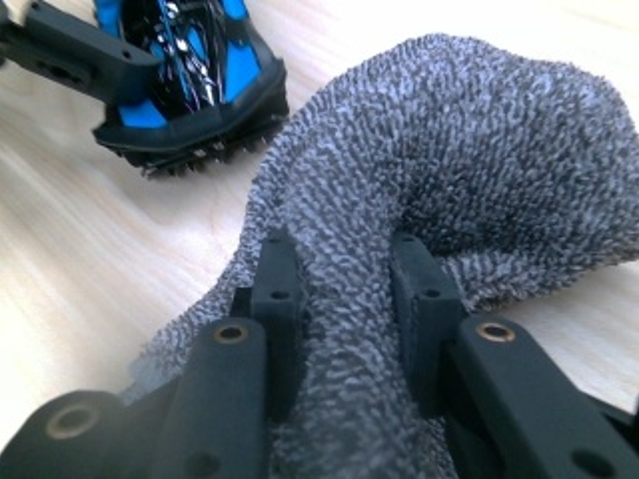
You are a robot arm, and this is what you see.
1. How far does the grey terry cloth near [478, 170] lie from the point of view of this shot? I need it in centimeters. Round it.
Looks like 9 cm.
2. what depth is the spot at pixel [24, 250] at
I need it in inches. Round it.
That's 6 in.
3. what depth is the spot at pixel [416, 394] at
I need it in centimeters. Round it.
It's about 8 cm away.
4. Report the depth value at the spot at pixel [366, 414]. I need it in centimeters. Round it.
7 cm or so.
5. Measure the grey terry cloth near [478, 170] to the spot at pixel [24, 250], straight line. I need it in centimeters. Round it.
That's roughly 17 cm.
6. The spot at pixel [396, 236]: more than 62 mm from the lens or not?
yes
